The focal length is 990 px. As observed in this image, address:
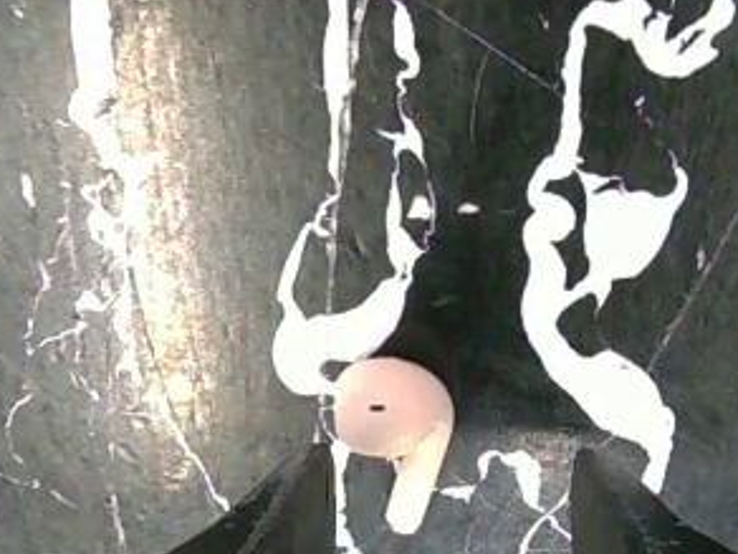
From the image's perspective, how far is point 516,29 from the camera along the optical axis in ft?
0.457

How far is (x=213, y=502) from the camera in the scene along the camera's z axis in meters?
0.171

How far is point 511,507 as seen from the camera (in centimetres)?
16.3

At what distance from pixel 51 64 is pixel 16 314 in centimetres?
4.1

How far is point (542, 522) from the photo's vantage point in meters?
0.163

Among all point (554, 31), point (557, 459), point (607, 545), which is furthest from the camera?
point (557, 459)

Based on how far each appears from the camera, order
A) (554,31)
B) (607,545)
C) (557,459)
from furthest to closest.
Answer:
(557,459) → (554,31) → (607,545)

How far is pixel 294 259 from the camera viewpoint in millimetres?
155

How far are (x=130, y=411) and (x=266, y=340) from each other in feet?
0.090

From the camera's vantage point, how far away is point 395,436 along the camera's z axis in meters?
0.154

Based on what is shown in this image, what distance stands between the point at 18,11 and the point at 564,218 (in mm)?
84

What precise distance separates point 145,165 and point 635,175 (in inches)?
2.87

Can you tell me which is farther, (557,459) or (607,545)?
(557,459)

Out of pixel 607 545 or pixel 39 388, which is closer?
pixel 607 545

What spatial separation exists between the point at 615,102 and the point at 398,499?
73mm

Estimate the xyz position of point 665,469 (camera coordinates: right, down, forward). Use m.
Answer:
(0.049, 0.031, 0.157)

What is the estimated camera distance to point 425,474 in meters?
0.160

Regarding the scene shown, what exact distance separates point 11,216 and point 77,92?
2.3 cm

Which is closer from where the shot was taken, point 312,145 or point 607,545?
point 607,545

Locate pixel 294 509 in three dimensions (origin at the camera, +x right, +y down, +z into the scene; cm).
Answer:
(-0.9, 2.7, 11.6)

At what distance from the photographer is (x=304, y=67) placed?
14.5 centimetres

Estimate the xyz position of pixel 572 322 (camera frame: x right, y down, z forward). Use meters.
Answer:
(0.032, 0.007, 0.151)

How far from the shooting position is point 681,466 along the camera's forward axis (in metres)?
0.157
